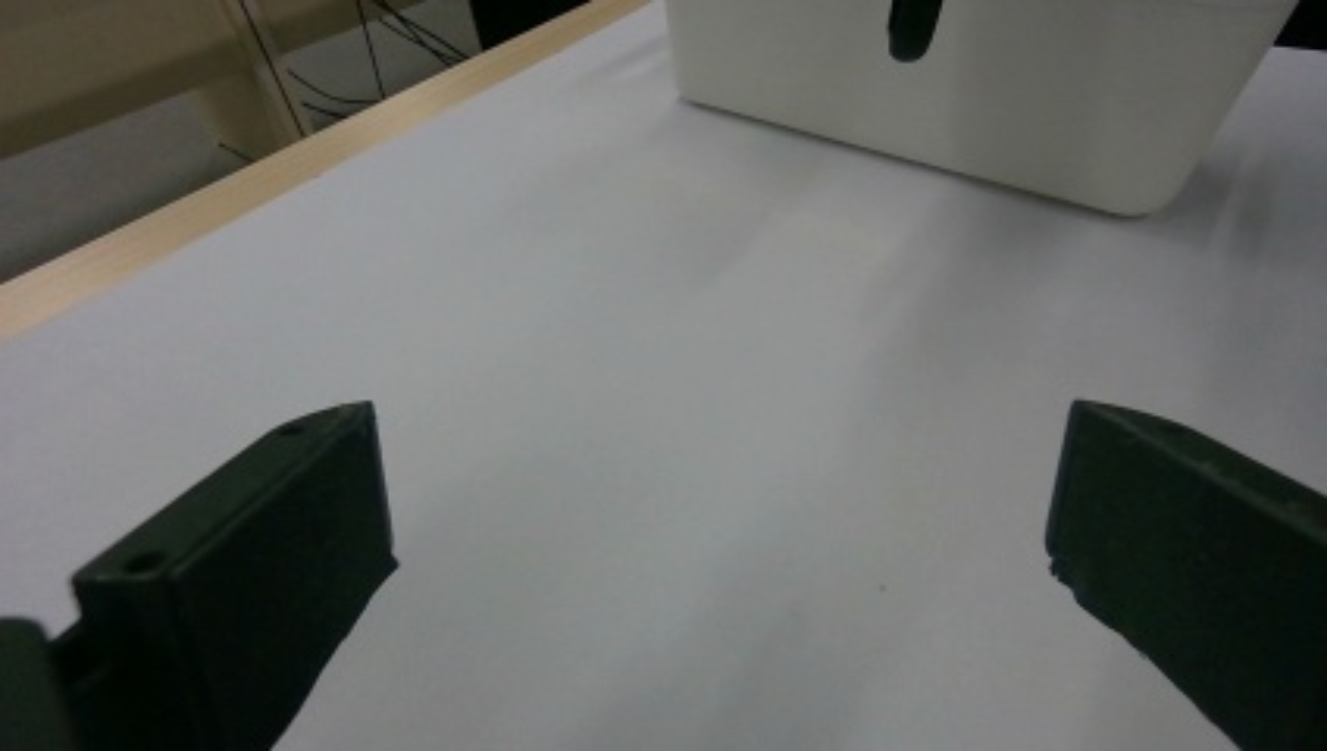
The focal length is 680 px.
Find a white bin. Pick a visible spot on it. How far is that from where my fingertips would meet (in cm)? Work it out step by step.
Where the fingertips would meet: at (721, 421), depth ≈ 11.4 cm
White bin: at (1062, 101), depth ≈ 28.5 cm
Forward = object depth - fingertip depth = 28.5 - 11.4 = 17.1 cm
Right of the fingertips ≈ 15.9 cm
Down from the fingertips ≈ -12.3 cm
Total distance = √(forward² + right² + down²) = √(17.1² + 15.9² + (-12.3)²) = 26.4 cm
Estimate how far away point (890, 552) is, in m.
0.201
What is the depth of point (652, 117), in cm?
40.2
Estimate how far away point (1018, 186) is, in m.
0.318
